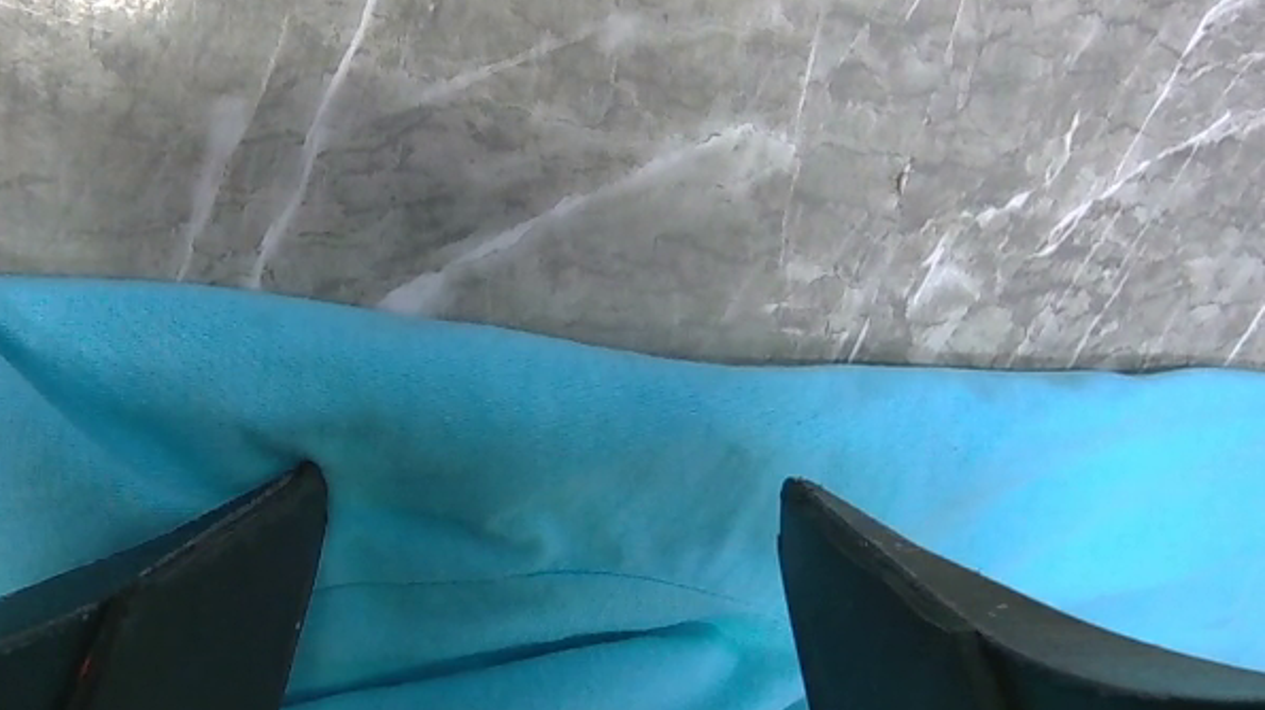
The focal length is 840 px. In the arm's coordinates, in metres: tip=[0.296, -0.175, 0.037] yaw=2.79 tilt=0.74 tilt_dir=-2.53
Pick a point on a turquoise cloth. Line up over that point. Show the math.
Turquoise cloth: pixel (549, 666)
Going straight down, the gripper lands at: (518, 466)
Gap right in the picture ≈ 0.007 m
Gap up in the picture ≈ -0.049 m
Picture right, in the arm's axes = (cos(yaw), sin(yaw)) = (cos(2.79), sin(2.79)) = (-0.939, 0.344)
Picture up, in the arm's axes = (-sin(yaw), cos(yaw)) = (-0.344, -0.939)
Move = gap right * picture right + gap up * picture up = 0.007 * (-0.939, 0.344) + (-0.049) * (-0.344, -0.939) = (0.010, 0.048) m
Target = tip + move = (0.296, -0.175) + (0.010, 0.048) = (0.306, -0.127) m
Length of the move = sqrt(0.010^2 + 0.048^2) = 0.049 m
Lined up already (within 0.02 m)? 0.049 >= 0.02, so no
